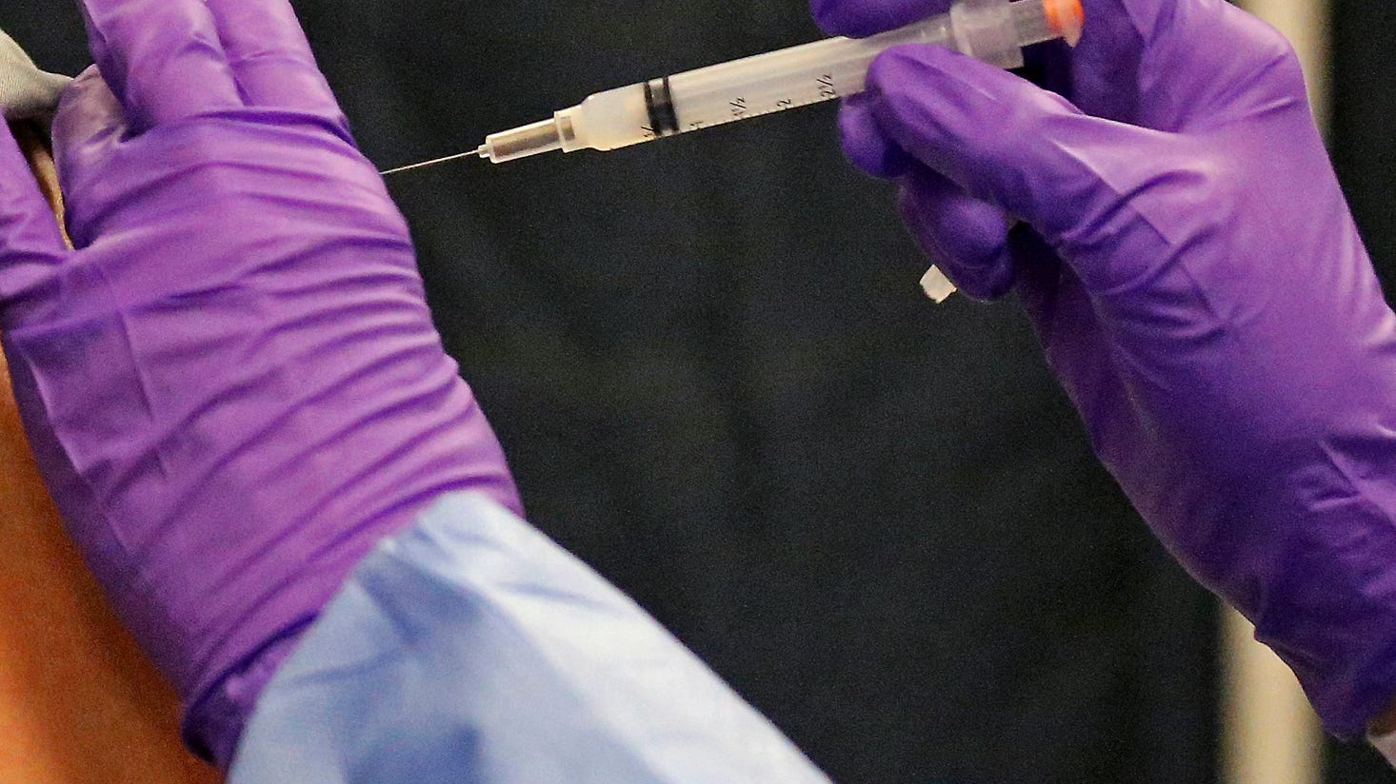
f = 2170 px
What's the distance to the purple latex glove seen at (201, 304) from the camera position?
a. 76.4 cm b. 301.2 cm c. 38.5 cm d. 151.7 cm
c.
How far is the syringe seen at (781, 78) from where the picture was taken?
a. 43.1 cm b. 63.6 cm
a.
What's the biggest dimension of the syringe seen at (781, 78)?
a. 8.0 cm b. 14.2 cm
b.
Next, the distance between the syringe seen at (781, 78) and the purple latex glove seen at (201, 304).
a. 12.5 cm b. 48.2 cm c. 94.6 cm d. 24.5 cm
a.
